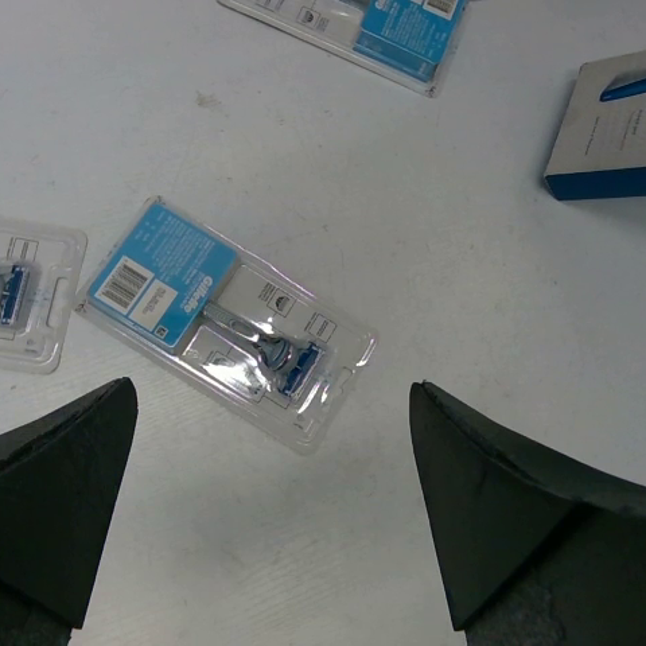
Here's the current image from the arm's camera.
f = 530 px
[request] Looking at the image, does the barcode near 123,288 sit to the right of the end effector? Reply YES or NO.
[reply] NO
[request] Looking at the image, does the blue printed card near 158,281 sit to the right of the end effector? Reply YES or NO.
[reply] NO
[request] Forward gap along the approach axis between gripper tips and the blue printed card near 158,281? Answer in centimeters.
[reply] 16.5 cm
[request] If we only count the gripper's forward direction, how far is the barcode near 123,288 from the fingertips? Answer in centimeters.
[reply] 15.9 cm
